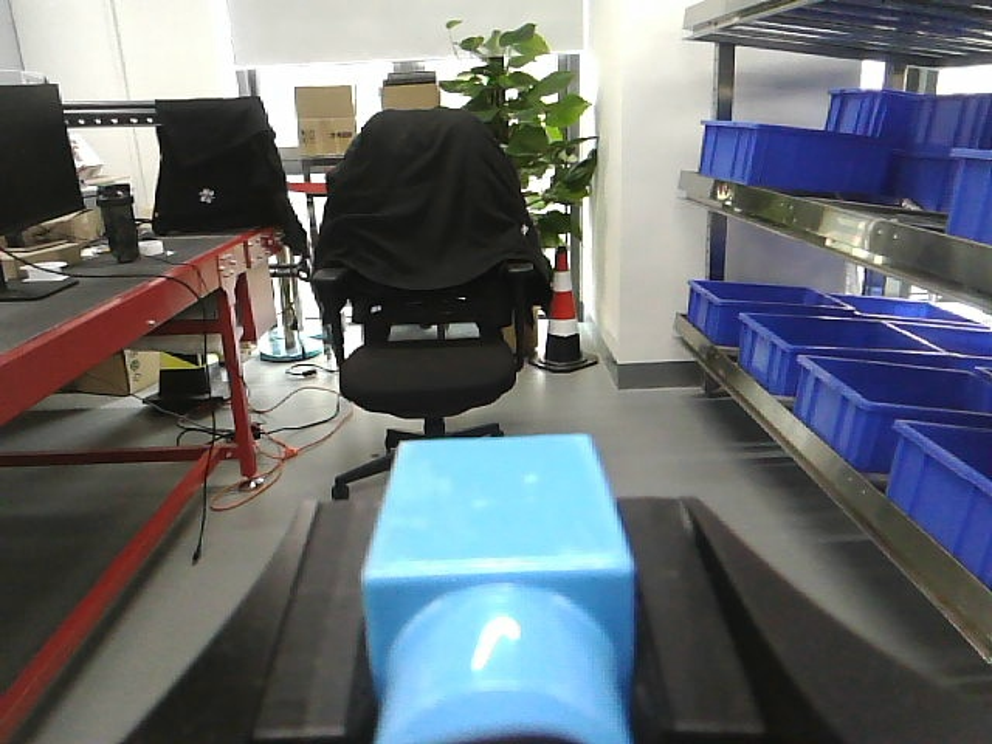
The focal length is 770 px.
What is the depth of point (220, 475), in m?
2.401
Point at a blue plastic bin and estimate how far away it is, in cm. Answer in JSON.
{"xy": [941, 464], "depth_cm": 131.6}
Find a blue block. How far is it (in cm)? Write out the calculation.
Location: (498, 577)
Opposite edges: (363, 589), (634, 589)
Size in pixels = 634 - 363 = 271 px
Actual size ≈ 2.8 cm
Depth = focal length × actual size / size in pixels = 770 × 2.8 / 271 = 8.0 cm
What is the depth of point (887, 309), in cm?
264.6
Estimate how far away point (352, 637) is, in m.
0.080
